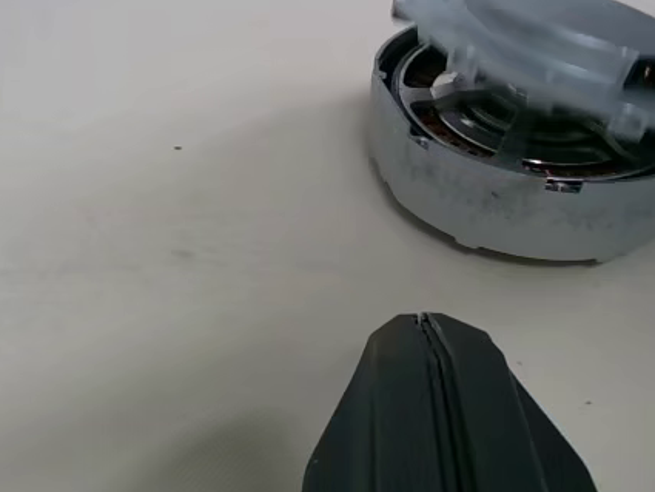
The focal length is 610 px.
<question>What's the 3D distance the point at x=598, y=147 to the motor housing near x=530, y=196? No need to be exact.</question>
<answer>2cm</answer>
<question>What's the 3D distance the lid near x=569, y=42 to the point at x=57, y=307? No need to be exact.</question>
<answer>13cm</answer>
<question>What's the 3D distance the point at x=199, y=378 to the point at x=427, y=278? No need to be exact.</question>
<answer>6cm</answer>
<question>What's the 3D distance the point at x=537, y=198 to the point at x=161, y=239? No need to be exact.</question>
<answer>9cm</answer>
